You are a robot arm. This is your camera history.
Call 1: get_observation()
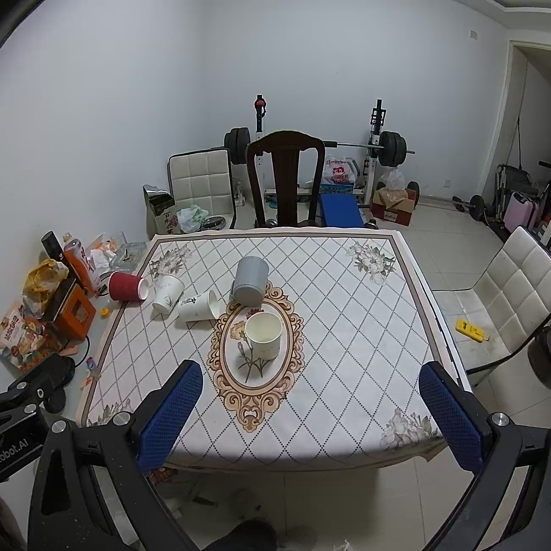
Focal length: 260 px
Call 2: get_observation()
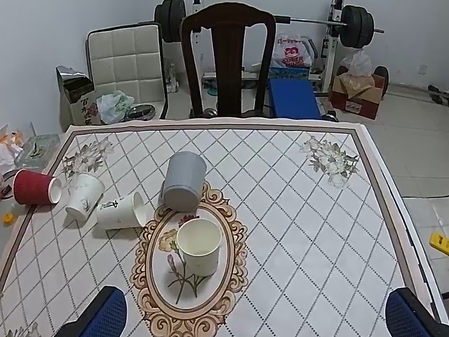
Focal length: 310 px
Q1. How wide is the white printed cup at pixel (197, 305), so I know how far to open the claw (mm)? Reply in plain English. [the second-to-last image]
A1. Somewhere near 62 mm.

